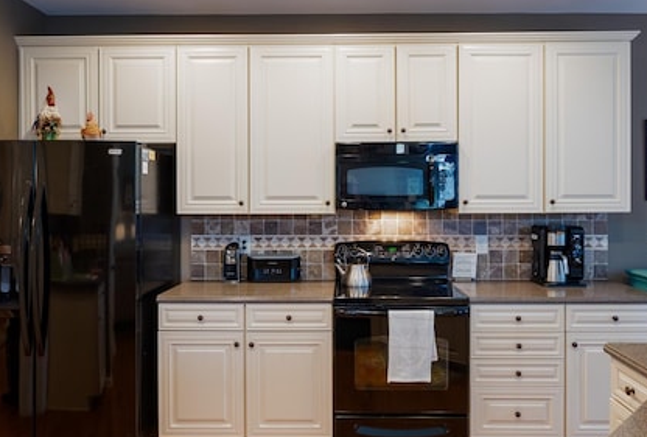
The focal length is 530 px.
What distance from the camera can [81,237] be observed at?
8.62 ft

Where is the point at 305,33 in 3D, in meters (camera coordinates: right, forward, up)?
(-0.11, 3.31, 1.16)

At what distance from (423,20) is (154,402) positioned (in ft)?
9.05

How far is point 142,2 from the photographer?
3.16 m

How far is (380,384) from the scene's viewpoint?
2.79 metres

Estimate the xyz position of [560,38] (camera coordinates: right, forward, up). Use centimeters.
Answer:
(135, 303, 103)

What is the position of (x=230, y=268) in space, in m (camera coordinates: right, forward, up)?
(-0.57, 3.29, -0.30)

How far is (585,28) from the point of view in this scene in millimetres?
3309

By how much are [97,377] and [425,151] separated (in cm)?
209

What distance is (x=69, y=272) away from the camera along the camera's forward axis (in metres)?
2.63

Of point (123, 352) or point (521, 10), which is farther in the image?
point (521, 10)

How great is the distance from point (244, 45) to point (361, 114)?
781 mm

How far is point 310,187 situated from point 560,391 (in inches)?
68.7

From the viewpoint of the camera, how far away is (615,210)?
10.0 ft

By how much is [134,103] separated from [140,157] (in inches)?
22.0

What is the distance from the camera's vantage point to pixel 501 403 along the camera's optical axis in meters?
2.88

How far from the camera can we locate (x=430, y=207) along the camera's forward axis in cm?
304

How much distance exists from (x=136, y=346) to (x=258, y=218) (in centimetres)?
109

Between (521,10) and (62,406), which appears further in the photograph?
(521,10)

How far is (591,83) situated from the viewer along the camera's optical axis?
9.95 feet
